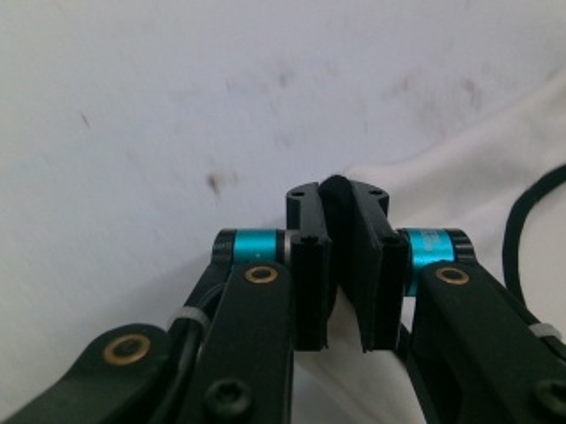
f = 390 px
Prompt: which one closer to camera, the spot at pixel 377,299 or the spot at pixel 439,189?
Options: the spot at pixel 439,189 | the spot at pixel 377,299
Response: the spot at pixel 377,299

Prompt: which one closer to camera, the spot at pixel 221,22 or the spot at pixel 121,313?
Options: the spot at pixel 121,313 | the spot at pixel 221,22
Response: the spot at pixel 121,313

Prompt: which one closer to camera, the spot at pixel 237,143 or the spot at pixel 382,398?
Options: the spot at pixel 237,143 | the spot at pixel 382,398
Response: the spot at pixel 382,398

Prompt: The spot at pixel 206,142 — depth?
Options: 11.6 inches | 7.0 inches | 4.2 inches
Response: 7.0 inches

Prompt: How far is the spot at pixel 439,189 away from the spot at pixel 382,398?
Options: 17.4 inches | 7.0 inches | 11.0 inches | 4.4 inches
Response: 4.4 inches

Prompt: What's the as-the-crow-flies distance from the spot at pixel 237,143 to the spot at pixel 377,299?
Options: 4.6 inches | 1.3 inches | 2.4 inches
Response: 4.6 inches

